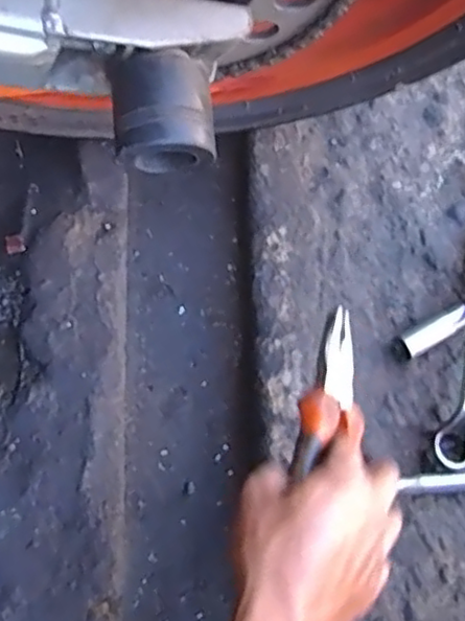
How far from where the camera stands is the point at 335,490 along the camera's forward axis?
0.385 meters

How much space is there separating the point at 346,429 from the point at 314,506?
88 millimetres

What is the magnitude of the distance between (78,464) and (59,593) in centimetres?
8.9

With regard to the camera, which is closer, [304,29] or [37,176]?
[304,29]

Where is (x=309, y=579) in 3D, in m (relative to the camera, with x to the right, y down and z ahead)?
(0.038, 0.133, 0.358)

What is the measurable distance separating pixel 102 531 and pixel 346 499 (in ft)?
0.724

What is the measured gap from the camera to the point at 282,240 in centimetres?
59.9

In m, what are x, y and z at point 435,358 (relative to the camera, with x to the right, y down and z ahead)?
(0.170, 0.038, 0.594)

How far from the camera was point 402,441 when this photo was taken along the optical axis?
0.565 meters

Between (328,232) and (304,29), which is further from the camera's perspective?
(328,232)

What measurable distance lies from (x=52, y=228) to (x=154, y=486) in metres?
0.233

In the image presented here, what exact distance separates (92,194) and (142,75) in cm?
30.5

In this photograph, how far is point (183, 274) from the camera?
62.3 cm

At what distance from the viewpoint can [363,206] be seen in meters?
0.621

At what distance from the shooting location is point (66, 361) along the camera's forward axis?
564 millimetres

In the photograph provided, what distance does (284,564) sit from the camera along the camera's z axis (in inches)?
14.10

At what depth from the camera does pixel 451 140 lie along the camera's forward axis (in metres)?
0.652

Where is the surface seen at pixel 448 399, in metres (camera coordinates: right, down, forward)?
(0.177, 0.072, 0.582)

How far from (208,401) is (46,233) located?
7.90 inches

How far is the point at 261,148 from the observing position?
24.52 inches
